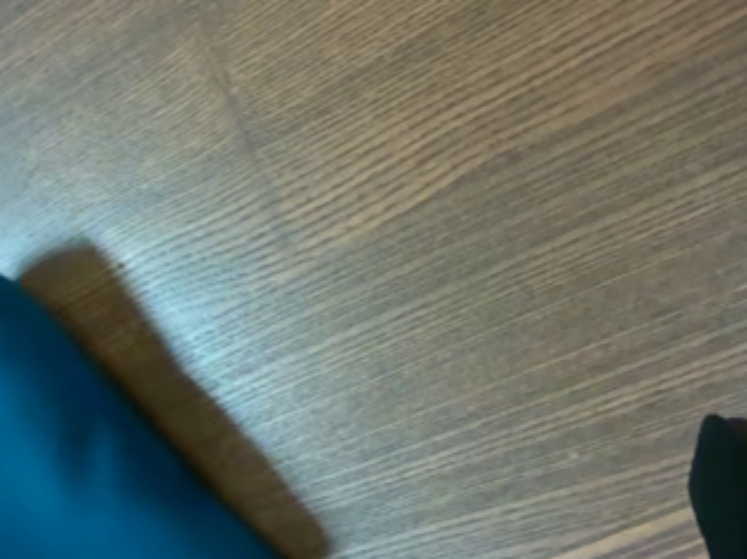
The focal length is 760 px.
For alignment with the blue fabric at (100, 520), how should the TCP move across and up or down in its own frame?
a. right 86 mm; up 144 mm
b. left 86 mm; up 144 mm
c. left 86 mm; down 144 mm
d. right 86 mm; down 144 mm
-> c
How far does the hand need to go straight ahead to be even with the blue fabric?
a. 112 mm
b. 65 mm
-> a
